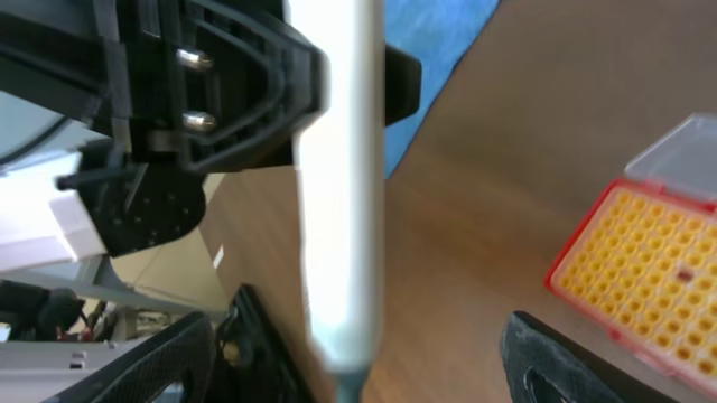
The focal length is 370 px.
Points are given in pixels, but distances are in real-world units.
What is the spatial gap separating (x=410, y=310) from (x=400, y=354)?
0.043 m

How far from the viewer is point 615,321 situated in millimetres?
207

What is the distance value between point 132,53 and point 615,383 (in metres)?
0.172

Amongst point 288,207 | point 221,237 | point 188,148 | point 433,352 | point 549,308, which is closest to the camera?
point 188,148

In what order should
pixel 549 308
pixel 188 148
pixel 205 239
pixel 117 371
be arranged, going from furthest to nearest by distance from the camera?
pixel 205 239 > pixel 549 308 > pixel 188 148 > pixel 117 371

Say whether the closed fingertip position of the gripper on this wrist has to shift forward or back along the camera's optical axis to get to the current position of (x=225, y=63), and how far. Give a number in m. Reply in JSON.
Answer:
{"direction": "forward", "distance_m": 0.028}

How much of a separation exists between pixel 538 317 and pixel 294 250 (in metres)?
0.359

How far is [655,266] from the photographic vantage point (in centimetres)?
20.2

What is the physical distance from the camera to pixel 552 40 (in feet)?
1.213

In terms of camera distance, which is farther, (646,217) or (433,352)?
(433,352)

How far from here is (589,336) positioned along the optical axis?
0.850ft

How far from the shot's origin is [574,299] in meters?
0.224

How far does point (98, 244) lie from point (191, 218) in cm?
5.7

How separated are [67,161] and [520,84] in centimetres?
39.5

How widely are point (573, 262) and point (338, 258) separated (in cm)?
19.5

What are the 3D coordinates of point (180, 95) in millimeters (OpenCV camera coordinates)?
(-65, -40, 136)

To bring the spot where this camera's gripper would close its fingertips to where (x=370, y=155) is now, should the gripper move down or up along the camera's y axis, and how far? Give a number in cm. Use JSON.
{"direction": "up", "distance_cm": 4.3}

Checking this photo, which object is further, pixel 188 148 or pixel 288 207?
pixel 288 207

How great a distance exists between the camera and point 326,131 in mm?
92

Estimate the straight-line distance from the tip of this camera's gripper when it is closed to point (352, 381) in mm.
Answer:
28

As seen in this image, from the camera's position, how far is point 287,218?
1.974ft

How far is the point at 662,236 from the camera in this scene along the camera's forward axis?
0.205m

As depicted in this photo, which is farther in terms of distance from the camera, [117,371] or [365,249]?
[365,249]

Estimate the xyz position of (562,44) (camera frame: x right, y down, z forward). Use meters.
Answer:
(0.205, -0.158, 0.361)

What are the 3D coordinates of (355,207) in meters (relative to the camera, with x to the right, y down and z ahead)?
(0.000, 0.001, 0.096)

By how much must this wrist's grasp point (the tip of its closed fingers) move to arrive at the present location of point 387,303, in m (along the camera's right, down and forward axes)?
(0.033, 0.078, 0.296)

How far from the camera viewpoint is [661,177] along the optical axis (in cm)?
25.6
